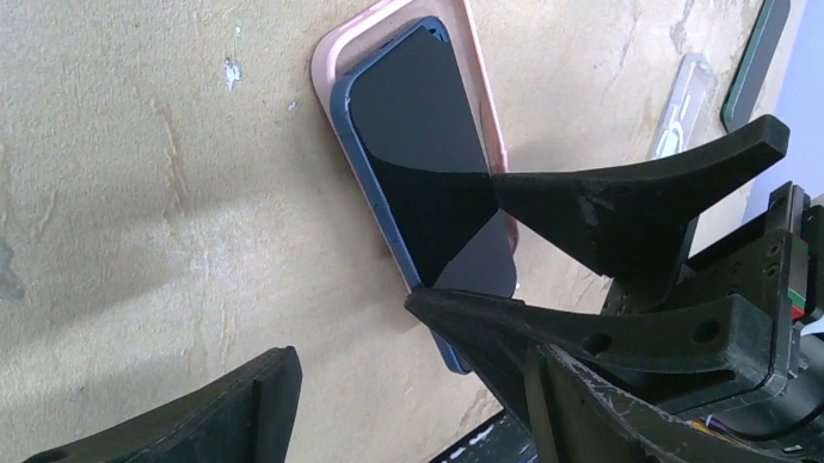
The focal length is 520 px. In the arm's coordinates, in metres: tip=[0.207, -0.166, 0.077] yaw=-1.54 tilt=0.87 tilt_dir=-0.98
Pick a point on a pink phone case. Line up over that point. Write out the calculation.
Pink phone case: pixel (413, 1)
Spot straight below the gripper: (284, 279)
Error right in the image ≈ 0.066 m
Error up in the image ≈ 0.098 m
Image right, in the arm's axes = (cos(yaw), sin(yaw)) = (cos(-1.54), sin(-1.54)) = (0.031, -1.000)
Image up, in the arm's axes = (-sin(yaw), cos(yaw)) = (1.000, 0.031)
Move = error right × image right + error up × image up = 0.066 × (0.031, -1.000) + 0.098 × (1.000, 0.031) = (0.100, -0.063) m
Goal = tip + move = (0.207, -0.166) + (0.100, -0.063) = (0.307, -0.229) m
Distance to move = √(0.100² + (-0.063)²) = 0.118 m
Lined up before the move (within 0.02 m)? 0.118 ≥ 0.02, so no
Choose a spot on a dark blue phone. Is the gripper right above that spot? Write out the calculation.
Dark blue phone: pixel (406, 133)
Spot straight below the gripper: (284, 279)
Error right in the image ≈ 0.044 m
Error up in the image ≈ 0.053 m
Image right, in the arm's axes = (cos(yaw), sin(yaw)) = (cos(-1.54), sin(-1.54)) = (0.031, -1.000)
Image up, in the arm's axes = (-sin(yaw), cos(yaw)) = (1.000, 0.031)
Move = error right × image right + error up × image up = 0.044 × (0.031, -1.000) + 0.053 × (1.000, 0.031) = (0.054, -0.042) m
Goal = tip + move = (0.207, -0.166) + (0.054, -0.042) = (0.261, -0.208) m
Distance to move = √(0.054² + (-0.042)²) = 0.068 m
Lined up (within 0.02 m)? 0.068 ≥ 0.02, so no
